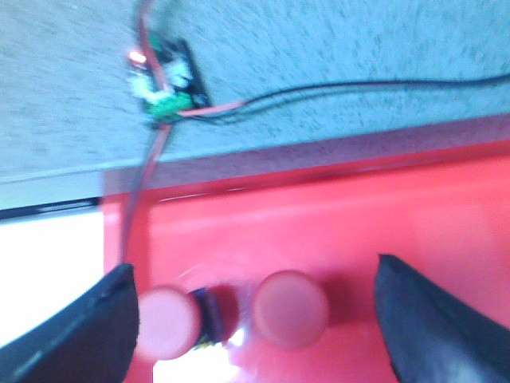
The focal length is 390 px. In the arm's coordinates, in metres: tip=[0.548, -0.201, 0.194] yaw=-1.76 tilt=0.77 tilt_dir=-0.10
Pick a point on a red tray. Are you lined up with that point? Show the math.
Red tray: at (323, 221)
Where the gripper would land if lowered vertically: (277, 315)
Offset right in the image: about 0.033 m
Offset up in the image: about 0.069 m
Image right, in the arm's axes = (cos(yaw), sin(yaw)) = (cos(-1.76), sin(-1.76)) = (-0.188, -0.982)
Image up, in the arm's axes = (-sin(yaw), cos(yaw)) = (0.982, -0.188)
Move = offset right * image right + offset up * image up = 0.033 * (-0.188, -0.982) + 0.069 * (0.982, -0.188) = (0.062, -0.045) m
Target = tip + move = (0.548, -0.201) + (0.062, -0.045) = (0.610, -0.246) m
Length of the move = sqrt(0.062^2 + (-0.045)^2) = 0.077 m
Lined up (within 0.02 m)? 0.077 >= 0.02, so no
